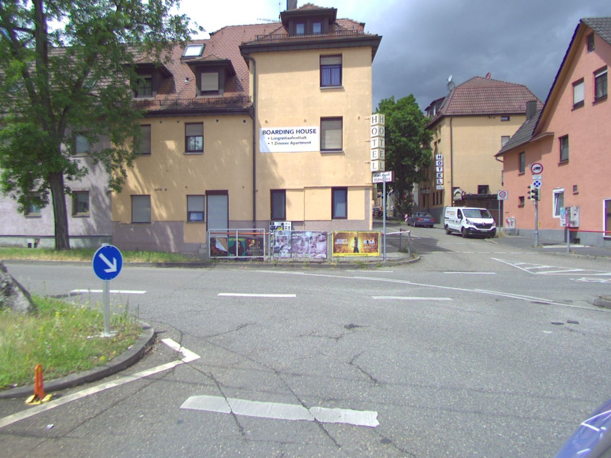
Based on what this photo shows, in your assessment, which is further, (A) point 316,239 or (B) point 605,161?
(B) point 605,161

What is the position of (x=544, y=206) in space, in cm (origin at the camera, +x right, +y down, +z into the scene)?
(1430, -133, 2598)

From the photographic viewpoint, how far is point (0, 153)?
12.2 m

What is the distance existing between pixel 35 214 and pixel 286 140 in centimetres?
1177

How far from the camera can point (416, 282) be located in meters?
9.82

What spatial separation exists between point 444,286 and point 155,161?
1299cm

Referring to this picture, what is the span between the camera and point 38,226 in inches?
685

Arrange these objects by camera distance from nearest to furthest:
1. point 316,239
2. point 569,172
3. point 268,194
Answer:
1. point 316,239
2. point 268,194
3. point 569,172

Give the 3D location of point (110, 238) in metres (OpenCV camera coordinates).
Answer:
(-8.69, 0.42, 17.36)

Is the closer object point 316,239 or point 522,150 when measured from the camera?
point 316,239

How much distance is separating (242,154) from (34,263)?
28.4 ft

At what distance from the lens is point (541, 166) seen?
21425 millimetres

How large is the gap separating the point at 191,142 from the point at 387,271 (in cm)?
1025

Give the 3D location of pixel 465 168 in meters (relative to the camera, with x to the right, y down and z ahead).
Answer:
(15.72, -5.80, 41.88)

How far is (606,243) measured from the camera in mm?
20658

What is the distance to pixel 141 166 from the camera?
1714 centimetres

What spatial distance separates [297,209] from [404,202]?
3193 centimetres

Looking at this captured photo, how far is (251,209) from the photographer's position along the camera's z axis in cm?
1713

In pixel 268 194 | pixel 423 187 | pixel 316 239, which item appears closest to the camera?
pixel 316 239

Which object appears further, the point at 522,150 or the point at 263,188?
the point at 522,150

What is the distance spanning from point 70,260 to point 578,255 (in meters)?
19.5

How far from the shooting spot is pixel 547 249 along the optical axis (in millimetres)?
19835

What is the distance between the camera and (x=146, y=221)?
17469 millimetres
